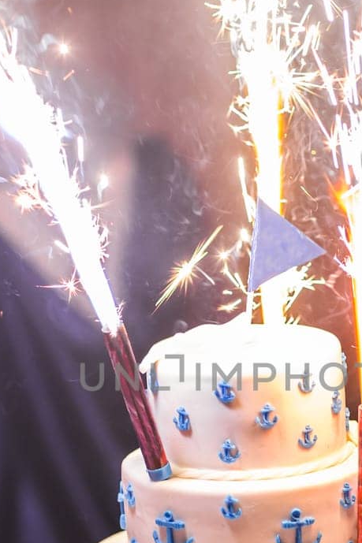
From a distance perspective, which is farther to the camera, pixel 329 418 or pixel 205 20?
pixel 205 20

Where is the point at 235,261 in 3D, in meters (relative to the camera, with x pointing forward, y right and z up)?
(3.01, 0.14, 0.03)

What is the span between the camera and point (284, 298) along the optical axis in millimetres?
2866

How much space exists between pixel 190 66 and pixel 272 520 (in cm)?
138

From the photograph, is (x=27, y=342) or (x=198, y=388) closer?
(x=198, y=388)

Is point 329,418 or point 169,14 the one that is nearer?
point 329,418

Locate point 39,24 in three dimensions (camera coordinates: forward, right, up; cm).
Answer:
(296, -35, 61)

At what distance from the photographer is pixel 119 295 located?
2978mm

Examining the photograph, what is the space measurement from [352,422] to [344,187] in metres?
0.71

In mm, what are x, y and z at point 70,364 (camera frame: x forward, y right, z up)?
(2961, -282, -239)

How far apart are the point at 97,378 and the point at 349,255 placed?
715 millimetres

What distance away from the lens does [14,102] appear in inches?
102

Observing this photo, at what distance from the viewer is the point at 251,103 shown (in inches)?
116

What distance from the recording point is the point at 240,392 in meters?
2.05

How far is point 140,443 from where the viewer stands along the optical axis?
210cm

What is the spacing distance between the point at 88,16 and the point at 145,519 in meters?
1.40

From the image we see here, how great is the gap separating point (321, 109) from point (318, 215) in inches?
11.0

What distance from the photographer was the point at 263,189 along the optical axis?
110 inches

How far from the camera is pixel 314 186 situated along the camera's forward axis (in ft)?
9.84

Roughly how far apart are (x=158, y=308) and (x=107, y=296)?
753 millimetres

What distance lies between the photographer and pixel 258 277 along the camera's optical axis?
2.13 meters
